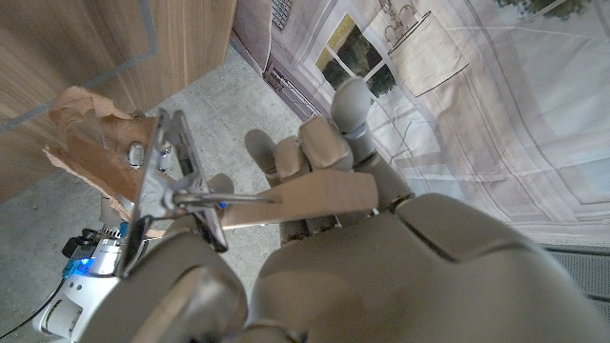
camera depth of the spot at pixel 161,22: 440 mm
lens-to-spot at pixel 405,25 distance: 388 mm
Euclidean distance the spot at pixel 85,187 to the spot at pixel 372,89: 793 mm
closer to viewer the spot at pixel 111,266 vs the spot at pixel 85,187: The spot at pixel 111,266
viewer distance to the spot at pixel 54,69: 350 mm
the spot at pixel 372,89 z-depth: 544 mm
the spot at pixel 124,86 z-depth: 498 mm
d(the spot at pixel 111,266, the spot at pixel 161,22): 438 mm
